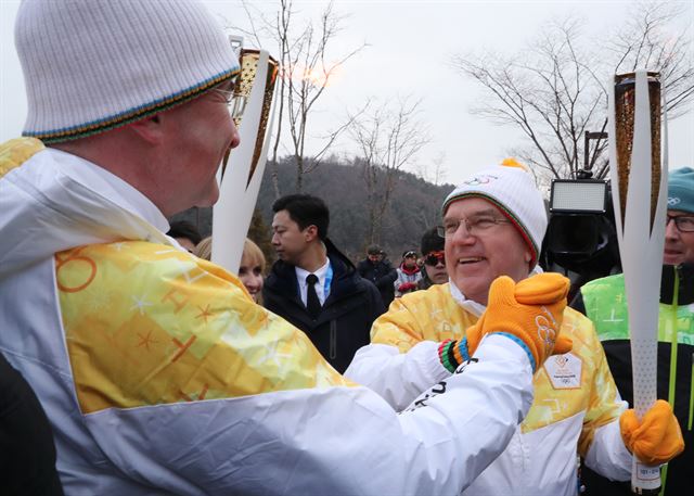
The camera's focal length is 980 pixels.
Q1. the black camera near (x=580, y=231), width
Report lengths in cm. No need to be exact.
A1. Around 17 centimetres across.

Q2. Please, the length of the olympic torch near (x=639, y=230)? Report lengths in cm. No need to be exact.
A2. Roughly 75 centimetres.

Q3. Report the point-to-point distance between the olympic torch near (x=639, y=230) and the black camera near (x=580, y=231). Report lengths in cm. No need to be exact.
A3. I'd say 71 centimetres.

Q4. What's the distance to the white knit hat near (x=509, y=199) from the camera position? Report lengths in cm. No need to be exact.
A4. The camera is 181 centimetres from the white knit hat near (x=509, y=199).

